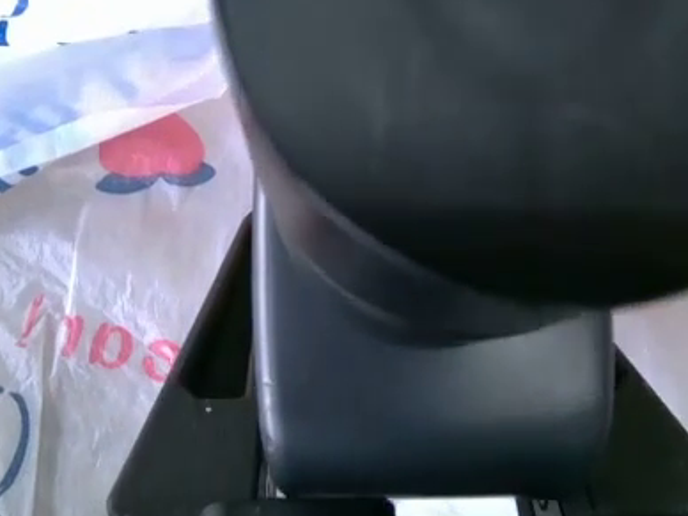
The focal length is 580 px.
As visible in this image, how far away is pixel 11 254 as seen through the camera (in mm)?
138

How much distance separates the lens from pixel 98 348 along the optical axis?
135 millimetres

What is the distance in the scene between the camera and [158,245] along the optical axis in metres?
0.141

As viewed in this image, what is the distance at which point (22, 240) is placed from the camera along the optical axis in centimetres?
13.9

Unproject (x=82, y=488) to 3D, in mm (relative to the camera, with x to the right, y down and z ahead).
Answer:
(-59, 52, 128)

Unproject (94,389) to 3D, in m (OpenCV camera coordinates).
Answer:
(-0.058, 0.031, 0.133)

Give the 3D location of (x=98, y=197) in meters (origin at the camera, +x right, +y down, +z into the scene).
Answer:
(-0.062, -0.015, 0.143)

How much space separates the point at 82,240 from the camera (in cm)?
14.0

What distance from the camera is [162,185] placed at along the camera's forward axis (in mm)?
145

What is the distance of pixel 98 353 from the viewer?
0.441ft

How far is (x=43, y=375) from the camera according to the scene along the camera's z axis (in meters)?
0.133

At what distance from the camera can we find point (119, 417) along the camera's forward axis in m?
0.132
